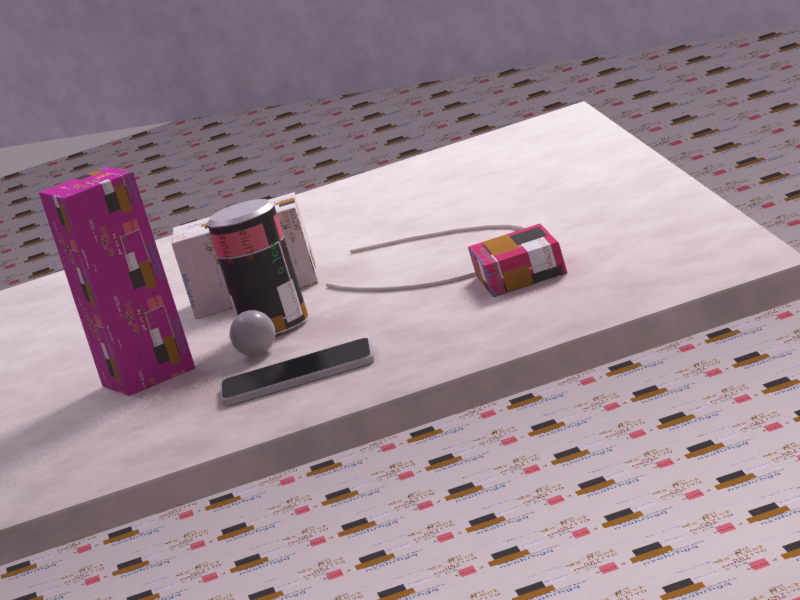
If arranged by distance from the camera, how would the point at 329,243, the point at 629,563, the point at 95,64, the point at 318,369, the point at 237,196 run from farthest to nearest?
the point at 95,64 → the point at 237,196 → the point at 629,563 → the point at 329,243 → the point at 318,369

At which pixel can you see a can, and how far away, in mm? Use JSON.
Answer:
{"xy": [258, 263], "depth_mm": 3111}

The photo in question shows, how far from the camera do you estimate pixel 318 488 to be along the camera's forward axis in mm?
4723

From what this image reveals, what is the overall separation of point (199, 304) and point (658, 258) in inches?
20.21

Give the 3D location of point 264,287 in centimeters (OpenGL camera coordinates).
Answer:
(-12.8, 1.2, -311.7)

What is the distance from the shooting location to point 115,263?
10.047ft

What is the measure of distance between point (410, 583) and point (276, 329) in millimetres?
1166

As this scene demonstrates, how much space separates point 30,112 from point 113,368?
191.75 inches

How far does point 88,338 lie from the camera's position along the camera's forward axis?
312.4cm

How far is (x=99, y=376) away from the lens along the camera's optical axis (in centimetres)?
313.8

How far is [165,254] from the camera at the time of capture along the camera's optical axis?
3.595 metres

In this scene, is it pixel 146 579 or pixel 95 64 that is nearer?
pixel 146 579

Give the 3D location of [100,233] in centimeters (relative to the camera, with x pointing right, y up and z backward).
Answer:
(-27.6, 6.1, -305.2)

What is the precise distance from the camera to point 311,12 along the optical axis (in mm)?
7358

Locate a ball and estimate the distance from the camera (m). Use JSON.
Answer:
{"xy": [252, 333], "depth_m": 3.065}

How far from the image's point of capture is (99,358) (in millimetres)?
3118

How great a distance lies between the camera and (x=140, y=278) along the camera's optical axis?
307.5 cm

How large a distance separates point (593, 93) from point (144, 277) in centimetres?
367.3

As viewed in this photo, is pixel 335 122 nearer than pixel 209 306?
No
